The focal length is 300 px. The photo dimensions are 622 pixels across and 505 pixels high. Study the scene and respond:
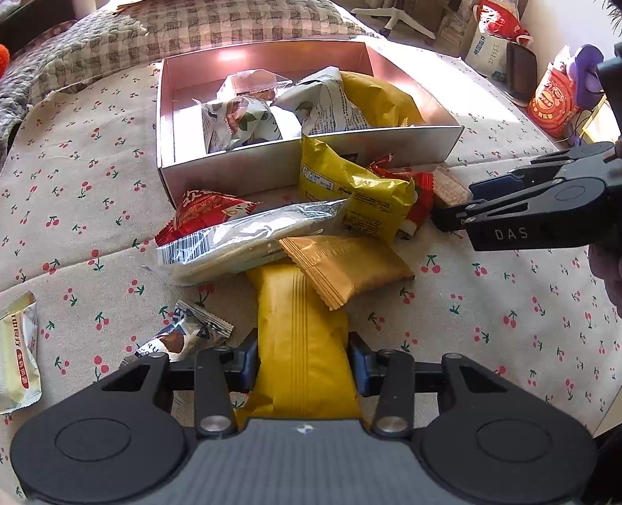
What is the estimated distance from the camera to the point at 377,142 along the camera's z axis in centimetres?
21.5

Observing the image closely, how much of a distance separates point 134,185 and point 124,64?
0.26 meters

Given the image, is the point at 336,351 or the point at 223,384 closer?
the point at 223,384

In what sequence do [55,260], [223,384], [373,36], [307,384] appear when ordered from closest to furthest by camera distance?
[223,384], [307,384], [55,260], [373,36]

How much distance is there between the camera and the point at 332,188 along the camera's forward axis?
0.574 feet

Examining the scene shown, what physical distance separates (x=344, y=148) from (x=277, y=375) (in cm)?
16.2

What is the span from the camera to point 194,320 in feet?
0.50

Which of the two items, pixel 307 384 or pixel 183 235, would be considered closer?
pixel 307 384

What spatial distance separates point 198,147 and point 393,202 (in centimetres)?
17.3

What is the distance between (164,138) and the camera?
19.3 centimetres

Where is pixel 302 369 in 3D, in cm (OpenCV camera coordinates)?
(-0.3, 4.6, 11.1)

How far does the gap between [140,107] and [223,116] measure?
0.16 meters

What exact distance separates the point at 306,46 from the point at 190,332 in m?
0.34

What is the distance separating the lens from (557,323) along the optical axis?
18.7 cm

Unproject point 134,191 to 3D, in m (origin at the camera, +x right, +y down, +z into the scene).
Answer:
(-0.141, -0.051, 0.208)

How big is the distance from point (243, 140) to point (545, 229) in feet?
0.60

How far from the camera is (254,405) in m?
0.10

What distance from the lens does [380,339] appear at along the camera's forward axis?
17.6 centimetres

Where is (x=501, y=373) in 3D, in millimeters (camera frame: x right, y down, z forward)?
(131, 80, 162)

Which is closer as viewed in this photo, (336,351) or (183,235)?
(336,351)

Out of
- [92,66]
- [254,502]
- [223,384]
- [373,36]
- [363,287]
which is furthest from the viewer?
[373,36]

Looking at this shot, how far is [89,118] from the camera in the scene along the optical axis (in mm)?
248

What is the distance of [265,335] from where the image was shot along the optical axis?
0.12 metres
